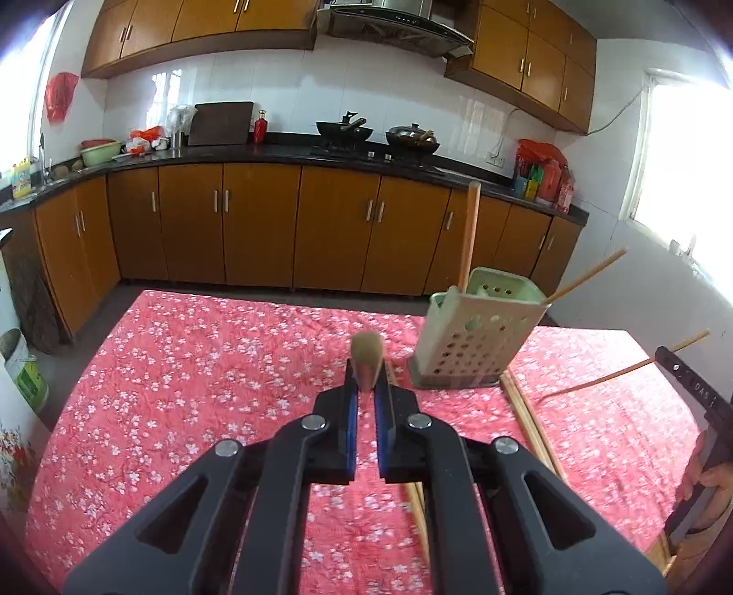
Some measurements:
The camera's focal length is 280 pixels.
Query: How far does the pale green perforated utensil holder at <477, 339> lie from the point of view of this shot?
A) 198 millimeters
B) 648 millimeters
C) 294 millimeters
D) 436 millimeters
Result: C
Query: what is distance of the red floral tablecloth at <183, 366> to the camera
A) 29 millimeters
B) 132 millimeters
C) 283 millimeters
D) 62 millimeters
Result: C
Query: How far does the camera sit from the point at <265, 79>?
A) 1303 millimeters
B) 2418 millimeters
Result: A
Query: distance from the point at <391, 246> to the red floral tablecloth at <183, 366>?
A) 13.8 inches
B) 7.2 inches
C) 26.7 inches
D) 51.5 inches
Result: D
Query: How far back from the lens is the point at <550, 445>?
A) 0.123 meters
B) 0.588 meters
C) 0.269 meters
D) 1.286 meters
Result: C
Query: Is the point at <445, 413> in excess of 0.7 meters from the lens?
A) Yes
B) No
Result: B
